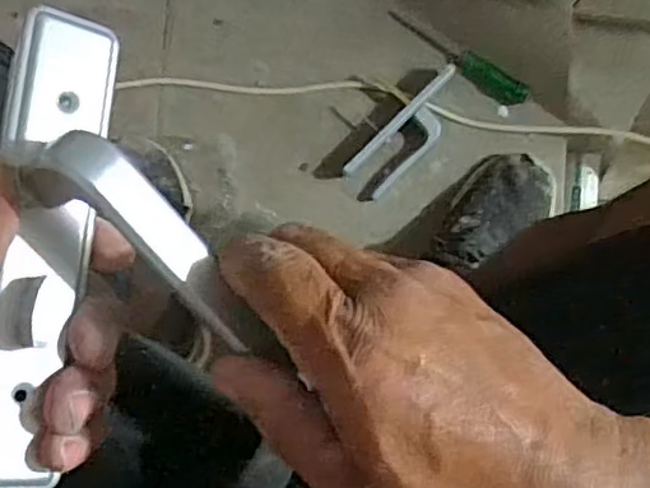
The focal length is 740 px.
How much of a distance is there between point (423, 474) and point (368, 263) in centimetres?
6.9

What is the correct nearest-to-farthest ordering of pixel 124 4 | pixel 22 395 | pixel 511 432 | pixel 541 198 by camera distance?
pixel 511 432 → pixel 22 395 → pixel 541 198 → pixel 124 4

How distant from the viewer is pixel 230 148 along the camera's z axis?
90.0cm

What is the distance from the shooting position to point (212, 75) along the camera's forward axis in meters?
0.926

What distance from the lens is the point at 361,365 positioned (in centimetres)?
22.0

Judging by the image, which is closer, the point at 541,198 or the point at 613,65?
the point at 541,198

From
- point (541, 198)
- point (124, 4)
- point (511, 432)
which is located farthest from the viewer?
point (124, 4)

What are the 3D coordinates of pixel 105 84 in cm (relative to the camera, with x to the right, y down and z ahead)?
(-8.7, -6.3, 29.0)

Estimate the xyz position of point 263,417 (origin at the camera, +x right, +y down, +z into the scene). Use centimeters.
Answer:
(-2.2, 6.1, 25.8)

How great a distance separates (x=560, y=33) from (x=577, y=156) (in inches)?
5.94

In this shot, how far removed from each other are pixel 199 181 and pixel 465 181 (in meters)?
0.322

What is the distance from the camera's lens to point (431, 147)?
2.843ft

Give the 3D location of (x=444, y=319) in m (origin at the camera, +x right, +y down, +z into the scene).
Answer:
(0.038, 0.024, 0.238)

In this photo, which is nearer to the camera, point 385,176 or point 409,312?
point 409,312

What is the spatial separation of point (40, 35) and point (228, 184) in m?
0.635

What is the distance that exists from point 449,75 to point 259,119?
0.237 meters

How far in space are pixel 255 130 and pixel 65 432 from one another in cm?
69.1

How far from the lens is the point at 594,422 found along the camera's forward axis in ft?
0.810

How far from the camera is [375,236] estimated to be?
2.913ft

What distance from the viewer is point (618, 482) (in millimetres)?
233

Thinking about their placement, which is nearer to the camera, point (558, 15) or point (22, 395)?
point (22, 395)

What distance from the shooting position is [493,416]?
0.228 m

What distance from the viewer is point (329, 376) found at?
8.82 inches
